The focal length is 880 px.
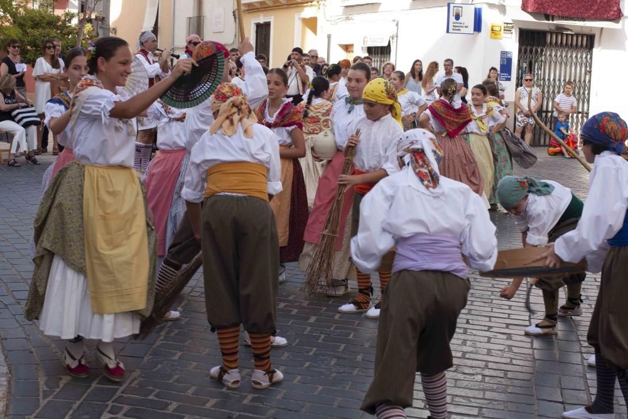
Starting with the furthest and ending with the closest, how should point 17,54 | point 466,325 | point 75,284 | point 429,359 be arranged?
point 17,54 → point 466,325 → point 75,284 → point 429,359

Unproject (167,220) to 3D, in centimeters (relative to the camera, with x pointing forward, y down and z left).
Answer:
(784, 10, 130)

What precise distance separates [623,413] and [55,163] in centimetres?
409

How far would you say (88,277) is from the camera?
196 inches

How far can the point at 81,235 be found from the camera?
499cm

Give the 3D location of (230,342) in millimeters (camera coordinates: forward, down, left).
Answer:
(5141, 776, 485)

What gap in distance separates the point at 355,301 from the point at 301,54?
1037 cm

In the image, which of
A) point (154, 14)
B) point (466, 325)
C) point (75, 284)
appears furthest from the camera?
point (154, 14)

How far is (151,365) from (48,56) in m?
11.8

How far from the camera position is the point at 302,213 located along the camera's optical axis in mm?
7871

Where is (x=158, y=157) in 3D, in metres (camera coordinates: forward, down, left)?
(7.97, -0.47, 1.40)

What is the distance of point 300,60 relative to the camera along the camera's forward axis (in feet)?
54.0

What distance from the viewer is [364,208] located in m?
4.13

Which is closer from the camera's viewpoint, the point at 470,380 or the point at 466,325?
the point at 470,380

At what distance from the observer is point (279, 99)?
748 cm

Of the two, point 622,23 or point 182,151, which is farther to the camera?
point 622,23

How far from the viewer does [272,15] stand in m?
31.8

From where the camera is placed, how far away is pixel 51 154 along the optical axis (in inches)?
656

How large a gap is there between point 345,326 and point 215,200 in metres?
1.95

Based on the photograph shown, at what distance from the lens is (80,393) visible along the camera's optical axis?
194 inches

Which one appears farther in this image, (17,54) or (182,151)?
(17,54)

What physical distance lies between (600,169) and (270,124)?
3.45m

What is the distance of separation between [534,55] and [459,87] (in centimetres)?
1470
